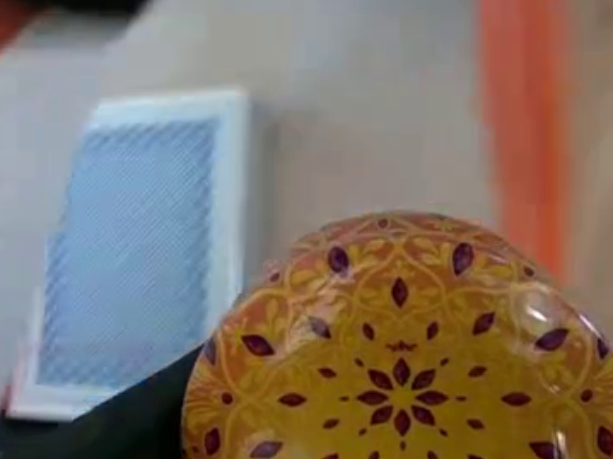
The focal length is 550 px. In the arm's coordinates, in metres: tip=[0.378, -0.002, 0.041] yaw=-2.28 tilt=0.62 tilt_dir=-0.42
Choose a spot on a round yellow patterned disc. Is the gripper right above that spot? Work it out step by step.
Round yellow patterned disc: at (412, 395)
Where the gripper would land: (373, 368)
Error right in the image ≈ 0.009 m
Error up in the image ≈ -0.006 m
Image right, in the arm's axes = (cos(yaw), sin(yaw)) = (cos(-2.28), sin(-2.28)) = (-0.651, -0.759)
Image up, in the arm's axes = (-sin(yaw), cos(yaw)) = (0.759, -0.651)
Move = error right × image right + error up × image up = 0.009 × (-0.651, -0.759) + (-0.006) × (0.759, -0.651) = (-0.010, -0.003) m
Target = tip + move = (0.378, -0.002) + (-0.010, -0.003) = (0.368, -0.005) m
Distance to move = √((-0.010)² + (-0.003)²) = 0.010 m
Lined up (within 0.02 m)? 0.010 < 0.02, so yes
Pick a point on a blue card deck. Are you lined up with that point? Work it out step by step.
Blue card deck: at (134, 249)
Where the gripper would land: (373, 368)
Error right in the image ≈ -0.076 m
Error up in the image ≈ 0.038 m
Image right, in the arm's axes = (cos(yaw), sin(yaw)) = (cos(-2.28), sin(-2.28)) = (-0.651, -0.759)
Image up, in the arm's axes = (-sin(yaw), cos(yaw)) = (0.759, -0.651)
Move = error right × image right + error up × image up = -0.076 × (-0.651, -0.759) + 0.038 × (0.759, -0.651) = (0.078, 0.033) m
Target = tip + move = (0.378, -0.002) + (0.078, 0.033) = (0.456, 0.031) m
Distance to move = √(0.078² + 0.033²) = 0.085 m
Lined up (within 0.02 m)? 0.085 ≥ 0.02, so no
